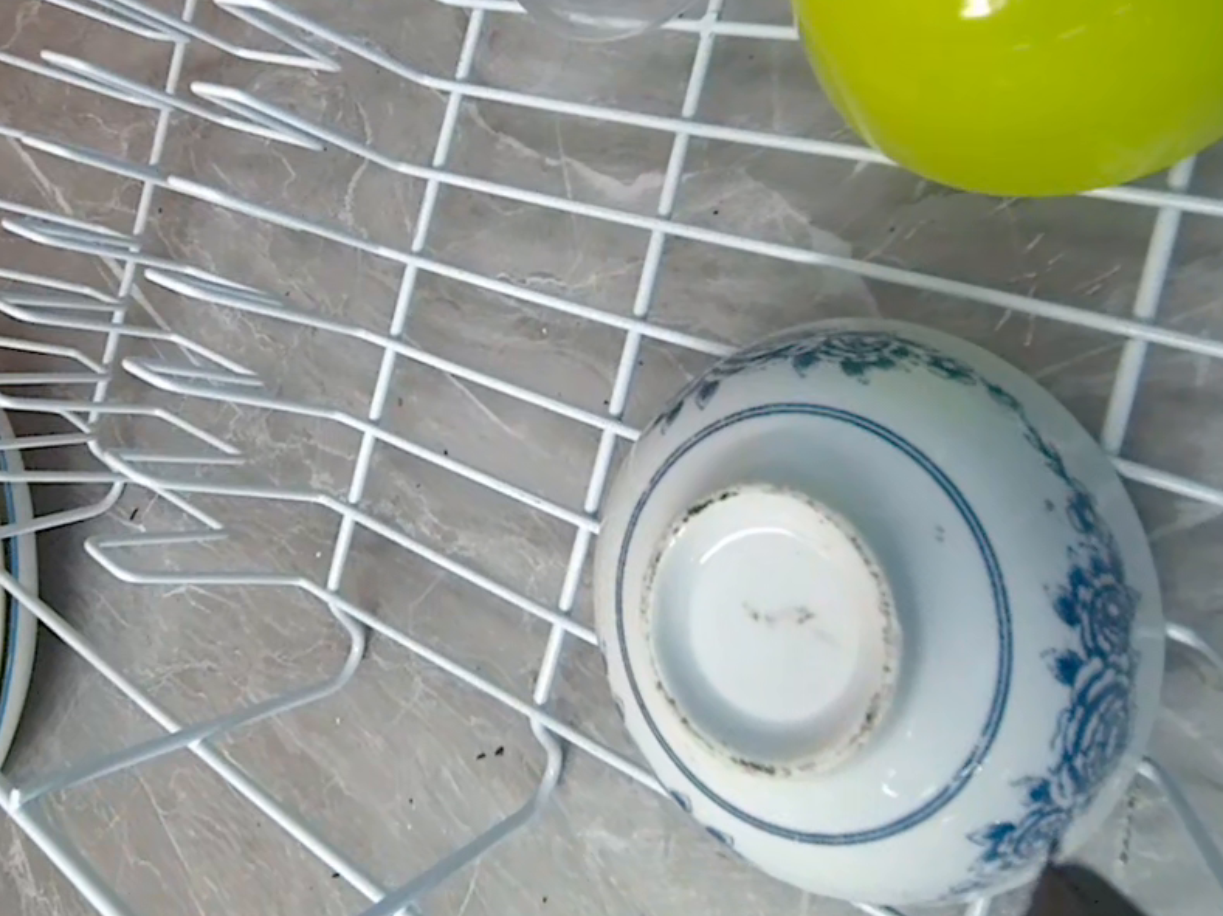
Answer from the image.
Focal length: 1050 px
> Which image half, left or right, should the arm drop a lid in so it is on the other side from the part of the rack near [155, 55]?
right
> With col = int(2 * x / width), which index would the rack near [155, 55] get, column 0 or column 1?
column 0
